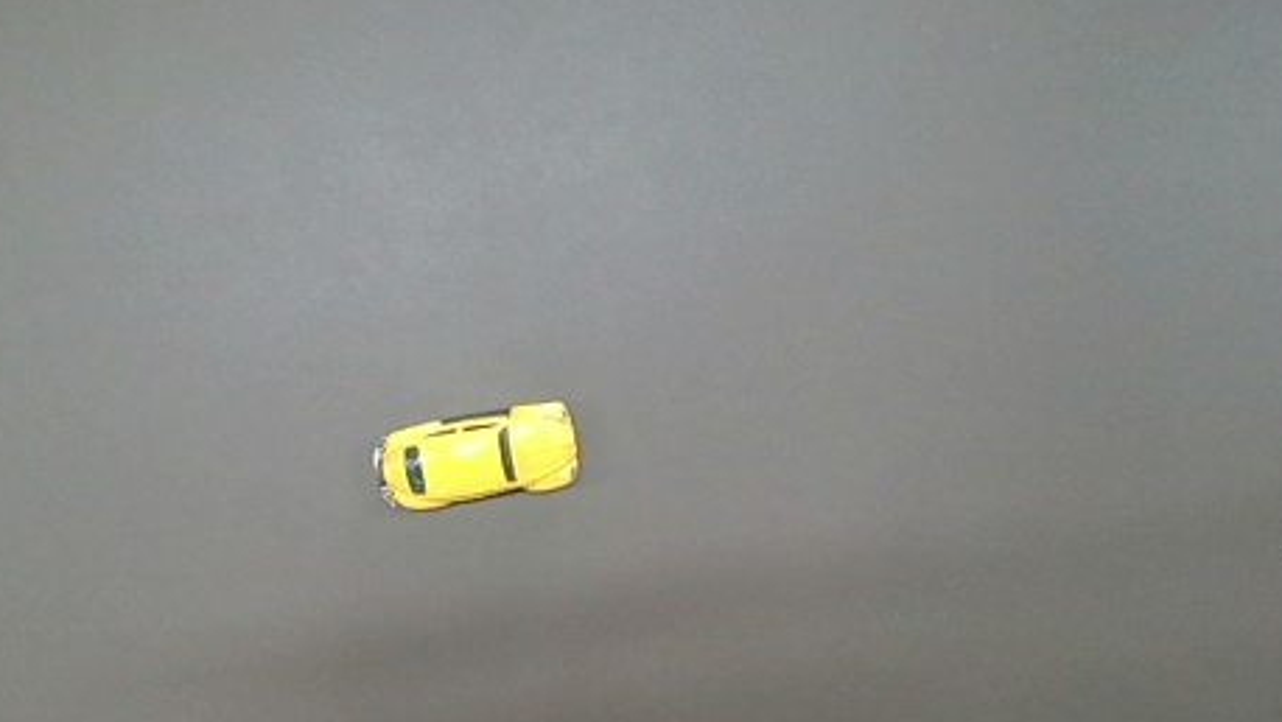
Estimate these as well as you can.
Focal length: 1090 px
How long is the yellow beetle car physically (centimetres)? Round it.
approx. 11 centimeters
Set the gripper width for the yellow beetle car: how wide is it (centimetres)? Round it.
approx. 5 centimeters
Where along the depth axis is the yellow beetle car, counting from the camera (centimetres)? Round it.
approx. 58 centimeters
